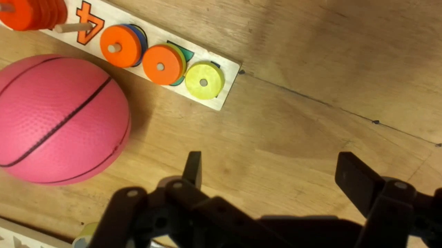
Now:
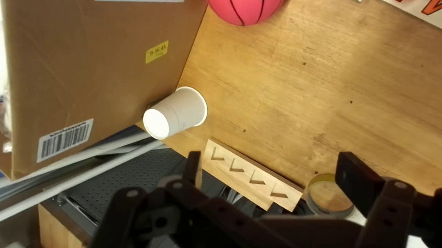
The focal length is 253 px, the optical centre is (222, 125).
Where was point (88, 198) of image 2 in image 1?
out of view
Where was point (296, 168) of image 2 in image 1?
[62, 222]
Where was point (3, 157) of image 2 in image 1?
out of view
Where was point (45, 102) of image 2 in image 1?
out of view
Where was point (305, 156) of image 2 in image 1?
[63, 208]
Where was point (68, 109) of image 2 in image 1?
out of view
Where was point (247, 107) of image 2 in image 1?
out of view
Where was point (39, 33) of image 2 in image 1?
out of view
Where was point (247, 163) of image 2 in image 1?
[3, 229]
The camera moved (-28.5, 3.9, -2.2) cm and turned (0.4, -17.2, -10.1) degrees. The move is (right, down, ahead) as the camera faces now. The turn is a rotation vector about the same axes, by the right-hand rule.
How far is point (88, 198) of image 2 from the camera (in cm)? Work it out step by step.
In image 1: out of view, so can't triangulate
Depth by eye ≈ 123.8 cm
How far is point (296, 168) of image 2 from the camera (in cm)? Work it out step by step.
In image 1: (62, 222)
Lens distortion: small
Corrected for the turn = (62, 222) rotated by (-0.4, 17.2, 10.1) degrees = (141, 191)
Shift in x = 141 − 296 = -155 px
Pixels from centre = 141 − 222 = -81 px
Depth = (focal length × move right − pixels from centre × move ahead) ÷ shift = (253 × (-28.5) − (-81) × (-2.2)) ÷ (-155) = (-7210.5 − 178.2) ÷ (-155) = -7388.7 ÷ (-155) = 47.7 cm
